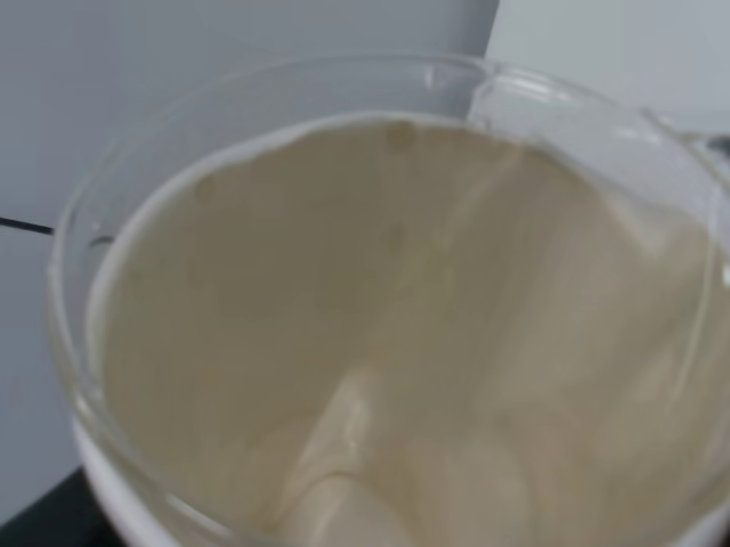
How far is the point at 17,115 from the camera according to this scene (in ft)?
1.328

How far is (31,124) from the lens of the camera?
0.408 metres

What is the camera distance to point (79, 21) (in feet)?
1.317

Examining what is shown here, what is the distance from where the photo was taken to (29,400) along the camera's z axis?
1.451 feet

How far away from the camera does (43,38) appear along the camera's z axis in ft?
1.311

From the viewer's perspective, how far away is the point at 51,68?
0.404 meters

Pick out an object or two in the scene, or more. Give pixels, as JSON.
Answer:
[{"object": "paper cup", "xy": [388, 332]}]
